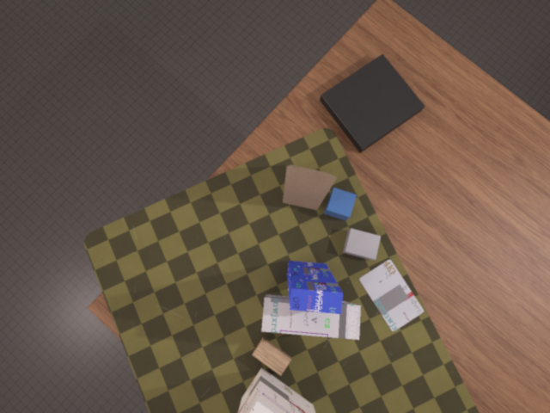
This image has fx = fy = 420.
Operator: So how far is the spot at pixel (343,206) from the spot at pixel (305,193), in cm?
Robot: 8.4
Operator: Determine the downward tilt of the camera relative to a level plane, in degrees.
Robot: 80
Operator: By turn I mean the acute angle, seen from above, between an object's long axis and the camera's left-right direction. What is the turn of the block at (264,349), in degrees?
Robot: 35
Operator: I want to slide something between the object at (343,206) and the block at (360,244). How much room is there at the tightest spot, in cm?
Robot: 1.4
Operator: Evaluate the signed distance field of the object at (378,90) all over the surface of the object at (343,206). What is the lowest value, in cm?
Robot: 7.1
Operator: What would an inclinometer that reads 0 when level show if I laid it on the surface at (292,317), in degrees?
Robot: 0
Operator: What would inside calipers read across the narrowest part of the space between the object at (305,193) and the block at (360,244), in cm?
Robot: 5.4
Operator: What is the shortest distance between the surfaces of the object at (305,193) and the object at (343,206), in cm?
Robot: 1.1
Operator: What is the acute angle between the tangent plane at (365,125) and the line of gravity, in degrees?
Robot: 90
